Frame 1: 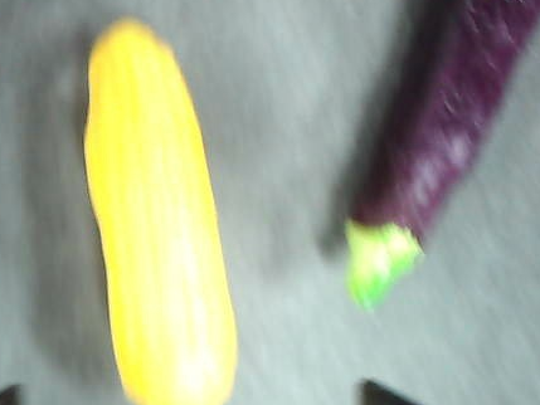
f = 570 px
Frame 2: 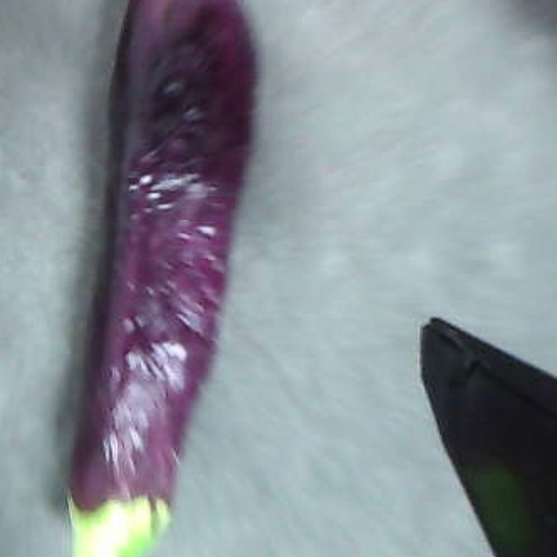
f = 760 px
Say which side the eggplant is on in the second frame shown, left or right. left
